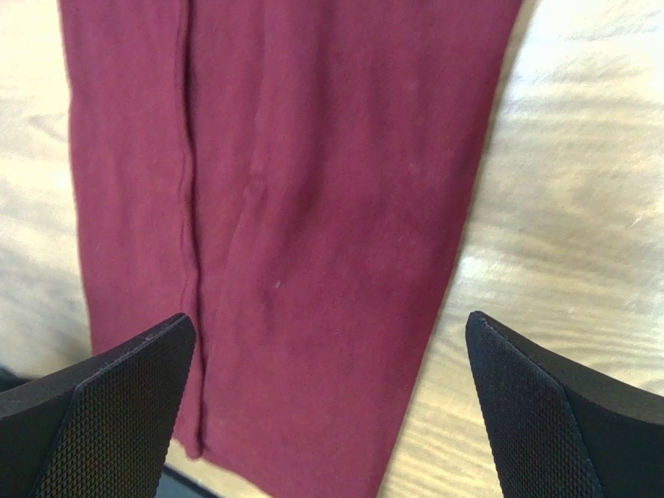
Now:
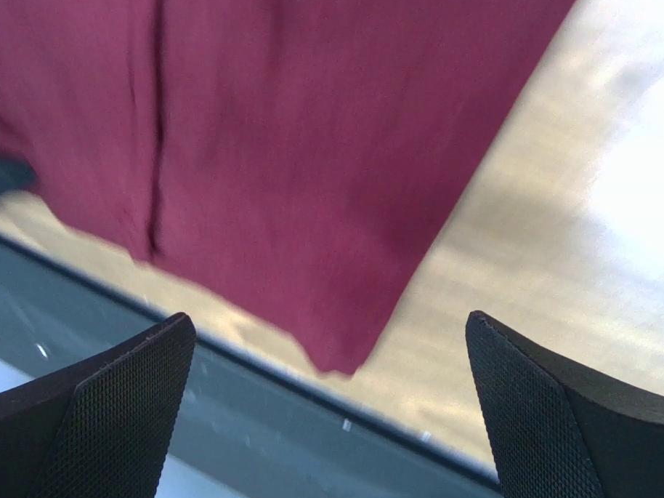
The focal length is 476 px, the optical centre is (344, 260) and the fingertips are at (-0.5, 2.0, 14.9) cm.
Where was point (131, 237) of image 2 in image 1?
[186, 439]
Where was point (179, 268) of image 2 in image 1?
[221, 460]
